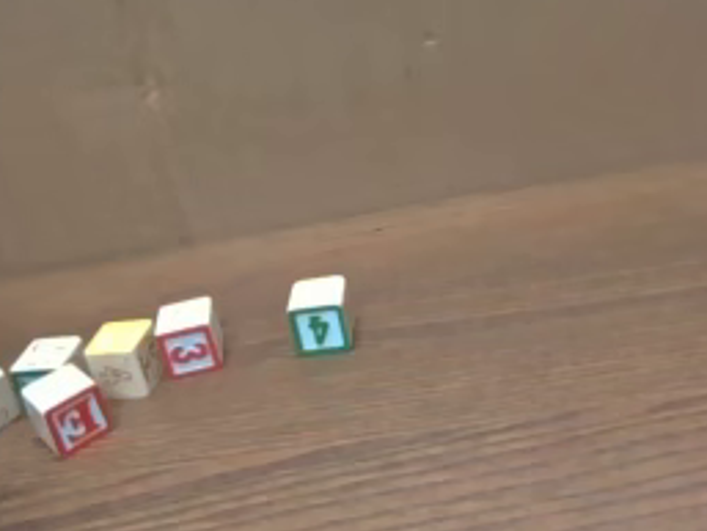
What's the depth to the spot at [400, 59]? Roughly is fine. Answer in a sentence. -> From where the picture was taken, the spot at [400, 59] is about 588 millimetres away.
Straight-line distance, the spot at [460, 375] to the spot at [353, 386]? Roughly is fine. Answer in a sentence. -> A string stretched from the spot at [460, 375] to the spot at [353, 386] would measure 54 millimetres.
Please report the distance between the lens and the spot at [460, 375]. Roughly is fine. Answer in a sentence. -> The distance from the camera to the spot at [460, 375] comes out to 444 millimetres.
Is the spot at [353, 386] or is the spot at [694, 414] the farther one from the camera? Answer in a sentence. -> Between the spot at [694, 414] and the spot at [353, 386], the one that lies farther from the camera is the spot at [353, 386].
